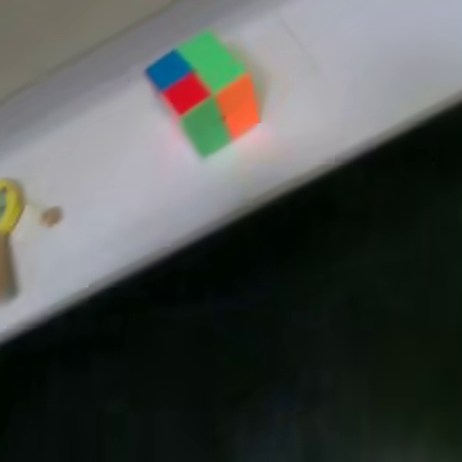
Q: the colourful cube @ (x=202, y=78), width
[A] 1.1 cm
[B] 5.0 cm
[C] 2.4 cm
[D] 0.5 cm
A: B
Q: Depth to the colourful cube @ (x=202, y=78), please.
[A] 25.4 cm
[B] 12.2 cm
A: A
